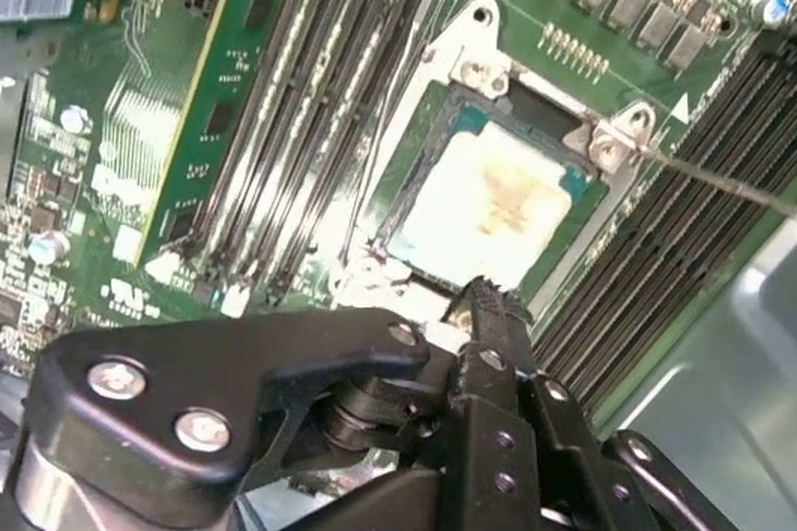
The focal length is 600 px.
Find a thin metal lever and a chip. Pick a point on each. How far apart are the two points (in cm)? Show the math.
Thin metal lever: pixel (718, 183), depth ≈ 18.9 cm
Chip: pixel (493, 200), depth ≈ 18.4 cm
Offset across the image ≈ 7.3 cm
Depth offset = 18.9 - 18.4 = 0.5 cm
Total distance = √(offset across the image² + depth offset²) = √(7.3² + 0.5²) = 7.3 cm
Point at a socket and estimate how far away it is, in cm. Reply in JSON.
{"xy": [419, 164], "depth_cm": 18.4}
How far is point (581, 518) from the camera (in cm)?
9.1
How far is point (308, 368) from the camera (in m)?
0.09
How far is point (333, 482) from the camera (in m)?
0.26
